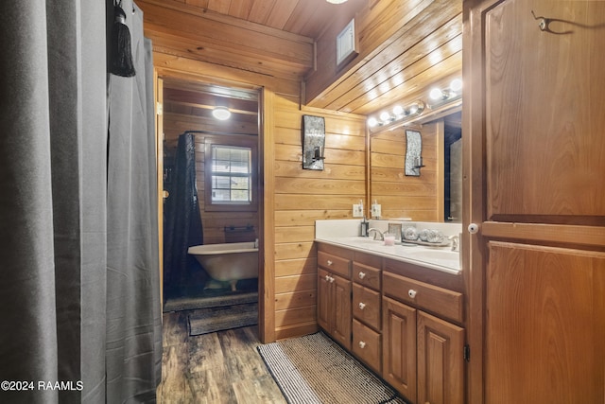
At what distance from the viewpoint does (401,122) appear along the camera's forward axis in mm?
2236

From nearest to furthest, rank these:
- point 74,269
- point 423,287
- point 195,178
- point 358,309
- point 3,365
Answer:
point 3,365, point 74,269, point 423,287, point 358,309, point 195,178

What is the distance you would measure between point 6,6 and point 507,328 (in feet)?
4.90

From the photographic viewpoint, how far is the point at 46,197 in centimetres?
49

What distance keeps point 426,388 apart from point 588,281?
0.88 meters

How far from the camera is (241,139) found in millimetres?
4121

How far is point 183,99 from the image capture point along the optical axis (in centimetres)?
337

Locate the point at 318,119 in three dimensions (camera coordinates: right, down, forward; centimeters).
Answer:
(14, -72, 233)

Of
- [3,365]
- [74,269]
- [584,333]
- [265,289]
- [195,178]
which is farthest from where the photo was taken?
[195,178]

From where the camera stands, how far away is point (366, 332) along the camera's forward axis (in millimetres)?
1675

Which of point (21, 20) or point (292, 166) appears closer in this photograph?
point (21, 20)

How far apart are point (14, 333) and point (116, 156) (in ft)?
2.49

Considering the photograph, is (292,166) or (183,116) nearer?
(292,166)

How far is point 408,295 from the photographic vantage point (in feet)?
4.50

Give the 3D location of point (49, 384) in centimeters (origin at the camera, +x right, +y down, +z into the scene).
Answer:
(-44, 32, 47)

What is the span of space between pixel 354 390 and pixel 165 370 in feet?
4.03

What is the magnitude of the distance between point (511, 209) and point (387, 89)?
4.49 ft

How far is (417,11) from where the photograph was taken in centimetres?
121

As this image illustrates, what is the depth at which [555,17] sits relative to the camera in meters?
0.79

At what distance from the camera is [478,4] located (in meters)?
1.03

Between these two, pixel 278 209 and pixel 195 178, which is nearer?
pixel 278 209

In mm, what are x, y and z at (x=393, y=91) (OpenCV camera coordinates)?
(691, -837, 2016)

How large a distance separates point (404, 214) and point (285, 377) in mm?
1482
